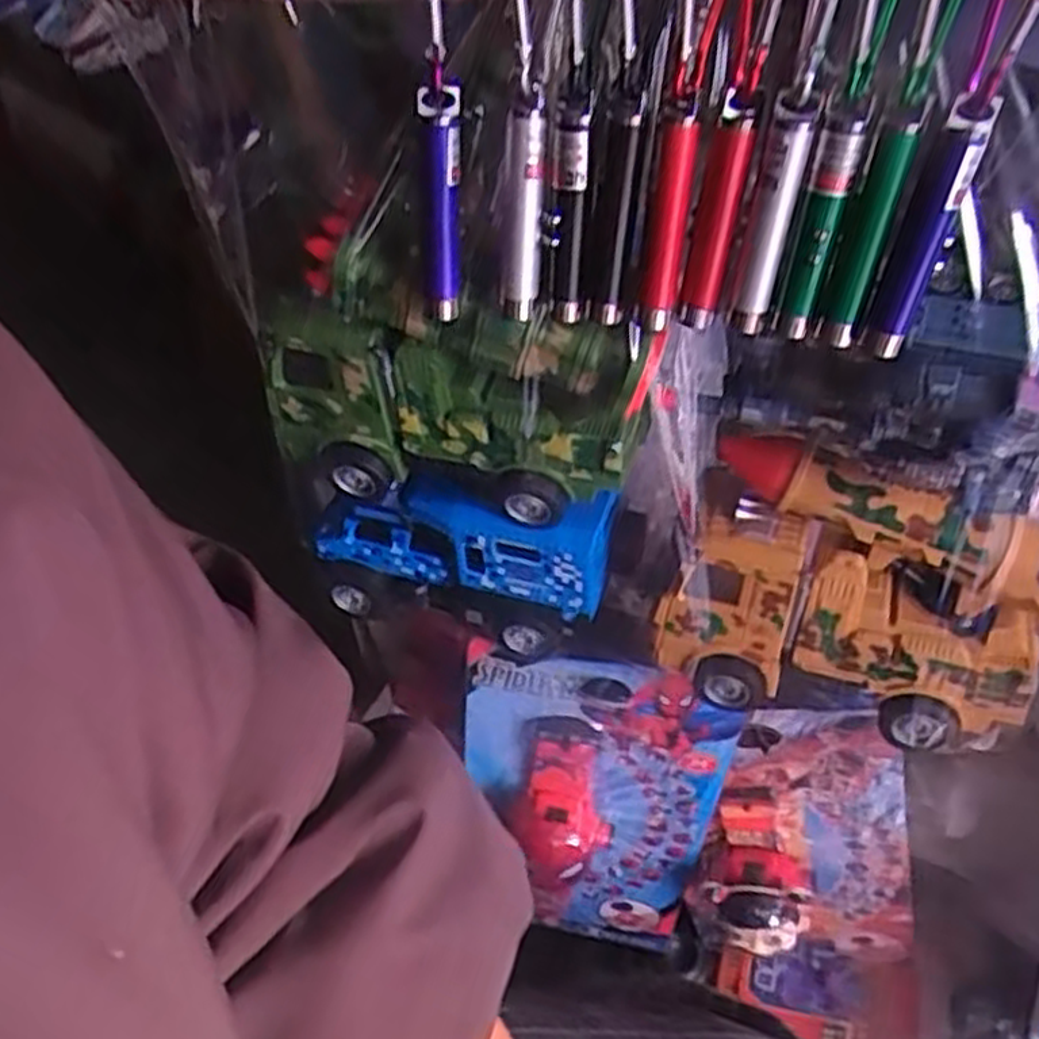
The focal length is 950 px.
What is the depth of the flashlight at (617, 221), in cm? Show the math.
Edges: (624, 94), (600, 324)
True span ≈ 6.7 cm
Apparent span = √((624 - 600)² + (324 - 94)²) = 231 px
Depth = focal length · true span / apparent span = 950 · 6.7 / 231 = 27.6 cm
